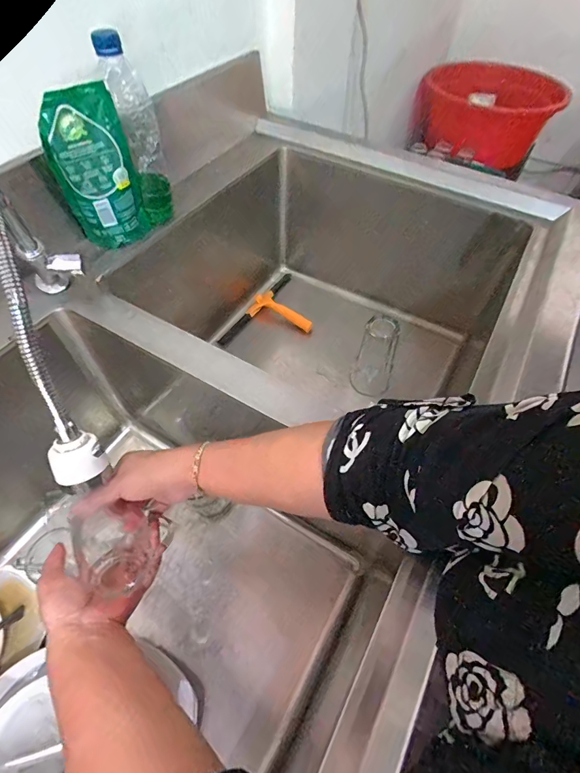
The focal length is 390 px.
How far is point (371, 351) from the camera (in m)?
0.70
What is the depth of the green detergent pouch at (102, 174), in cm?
50.9
